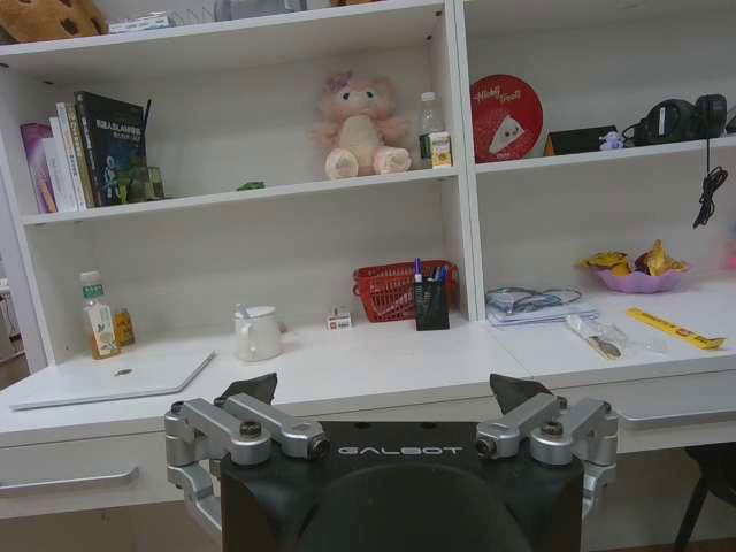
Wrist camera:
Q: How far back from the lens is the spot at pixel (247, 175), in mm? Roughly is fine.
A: 1199
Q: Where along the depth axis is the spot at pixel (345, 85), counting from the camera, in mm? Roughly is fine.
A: 1079
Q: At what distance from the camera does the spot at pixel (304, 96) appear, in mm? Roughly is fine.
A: 1164
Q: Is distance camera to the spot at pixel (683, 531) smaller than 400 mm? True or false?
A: False.
